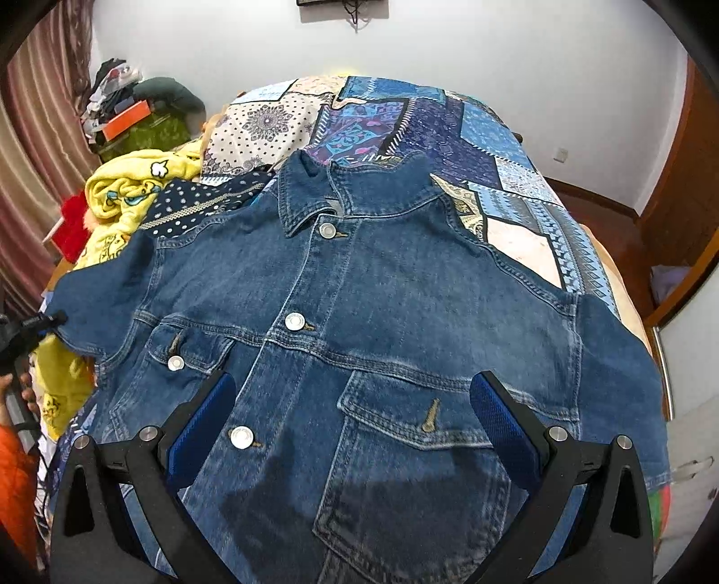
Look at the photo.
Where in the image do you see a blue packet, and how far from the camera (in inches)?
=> I'd need a view that shows the blue packet, and this one doesn't.
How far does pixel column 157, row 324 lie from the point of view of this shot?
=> 10.0 in.
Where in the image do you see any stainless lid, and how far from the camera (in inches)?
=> This photo doesn't show any stainless lid.
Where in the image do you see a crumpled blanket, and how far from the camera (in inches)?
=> column 130, row 189, 14.8 in
